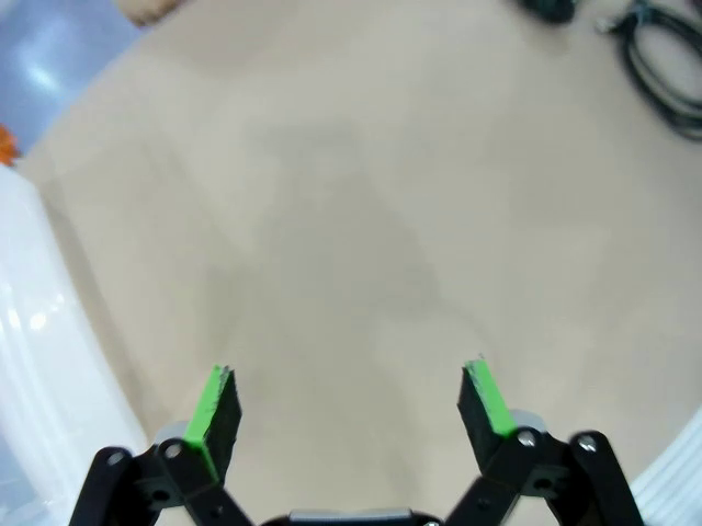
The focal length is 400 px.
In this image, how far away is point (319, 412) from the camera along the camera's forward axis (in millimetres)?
265

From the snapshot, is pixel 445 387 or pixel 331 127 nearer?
pixel 445 387

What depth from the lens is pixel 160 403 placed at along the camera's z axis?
275 mm

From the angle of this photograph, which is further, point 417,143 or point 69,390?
point 417,143

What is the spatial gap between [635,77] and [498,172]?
0.580ft

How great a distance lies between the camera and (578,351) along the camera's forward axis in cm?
25.3

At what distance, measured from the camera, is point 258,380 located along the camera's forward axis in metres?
0.271

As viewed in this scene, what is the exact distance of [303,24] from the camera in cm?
29.4

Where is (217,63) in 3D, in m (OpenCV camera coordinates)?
(-0.114, -0.178, 0.298)

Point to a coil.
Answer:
[664, 56]

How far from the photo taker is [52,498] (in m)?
0.264

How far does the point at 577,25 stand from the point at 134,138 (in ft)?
1.354

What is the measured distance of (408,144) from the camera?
0.904 feet

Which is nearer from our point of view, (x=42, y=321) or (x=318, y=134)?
(x=42, y=321)

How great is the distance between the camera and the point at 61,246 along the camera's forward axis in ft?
0.969

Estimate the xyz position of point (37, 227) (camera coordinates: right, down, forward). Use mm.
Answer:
(-258, -35, 254)

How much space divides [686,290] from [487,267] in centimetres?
18.7

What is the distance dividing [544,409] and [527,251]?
11.5 cm
